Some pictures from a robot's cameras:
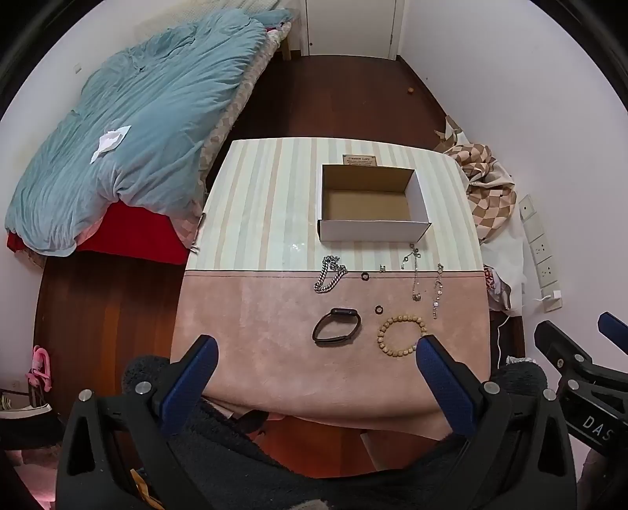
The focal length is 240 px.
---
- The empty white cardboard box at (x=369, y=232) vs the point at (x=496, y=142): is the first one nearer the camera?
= Yep.
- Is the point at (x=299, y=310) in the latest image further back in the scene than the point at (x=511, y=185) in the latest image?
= Nope.
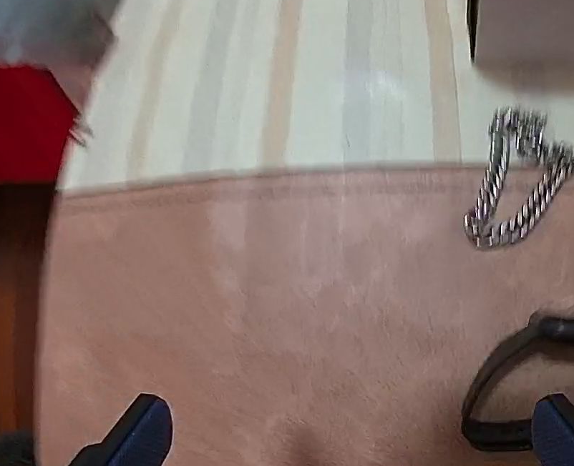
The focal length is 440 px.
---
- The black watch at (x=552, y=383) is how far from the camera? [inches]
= 6
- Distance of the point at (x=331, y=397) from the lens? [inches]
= 7
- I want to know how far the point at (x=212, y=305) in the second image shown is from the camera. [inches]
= 8
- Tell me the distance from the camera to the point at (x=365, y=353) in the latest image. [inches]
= 7
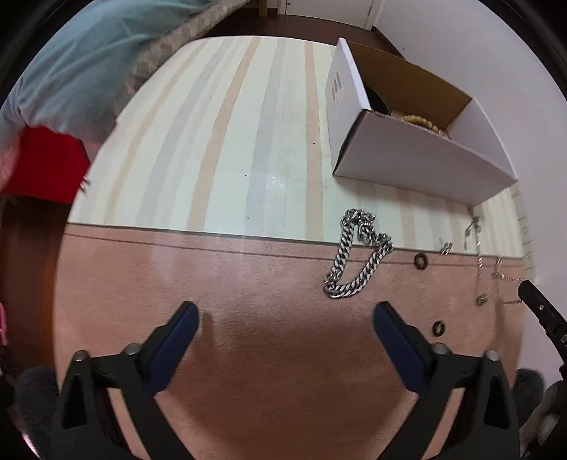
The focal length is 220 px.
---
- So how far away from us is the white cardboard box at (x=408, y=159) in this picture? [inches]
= 5
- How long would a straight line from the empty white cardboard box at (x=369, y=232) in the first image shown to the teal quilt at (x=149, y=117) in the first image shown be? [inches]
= 22
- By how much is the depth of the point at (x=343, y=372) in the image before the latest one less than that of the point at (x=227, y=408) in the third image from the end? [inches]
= 6
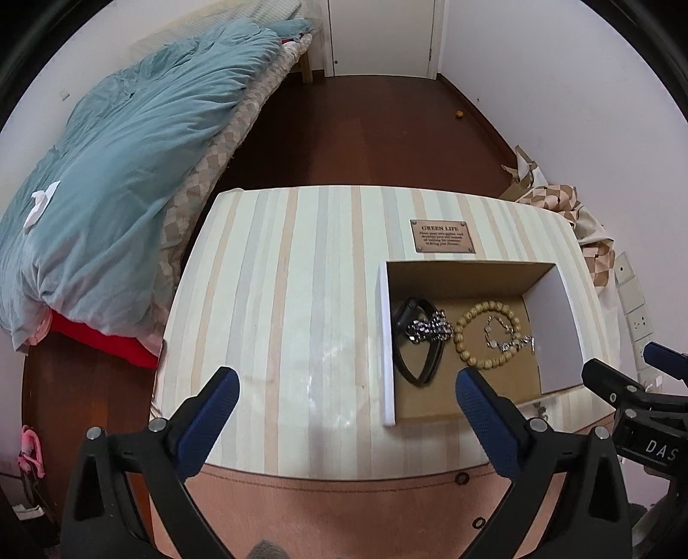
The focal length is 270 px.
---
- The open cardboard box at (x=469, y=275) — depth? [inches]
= 8
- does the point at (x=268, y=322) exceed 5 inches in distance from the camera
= Yep.
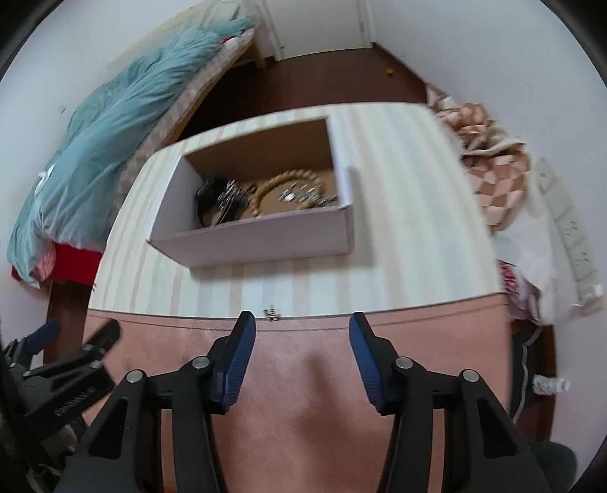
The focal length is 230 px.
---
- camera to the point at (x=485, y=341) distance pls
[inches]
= 6
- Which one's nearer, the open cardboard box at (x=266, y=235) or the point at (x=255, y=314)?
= open cardboard box at (x=266, y=235)
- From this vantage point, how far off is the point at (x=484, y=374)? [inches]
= 5
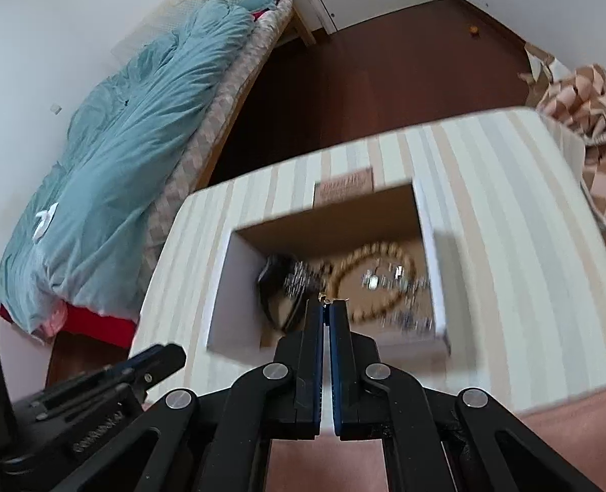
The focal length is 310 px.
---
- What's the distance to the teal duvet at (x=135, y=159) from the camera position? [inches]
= 21
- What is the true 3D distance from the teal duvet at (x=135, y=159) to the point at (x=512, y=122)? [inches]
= 24
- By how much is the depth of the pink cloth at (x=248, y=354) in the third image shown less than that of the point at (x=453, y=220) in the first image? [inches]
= 12
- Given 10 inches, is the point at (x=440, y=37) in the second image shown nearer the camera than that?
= Yep.
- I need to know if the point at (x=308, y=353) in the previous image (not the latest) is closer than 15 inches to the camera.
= Yep.
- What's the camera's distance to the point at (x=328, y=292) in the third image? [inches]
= 5
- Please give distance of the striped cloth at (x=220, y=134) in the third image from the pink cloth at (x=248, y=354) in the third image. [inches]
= 7
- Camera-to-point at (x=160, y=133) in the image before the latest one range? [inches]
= 20
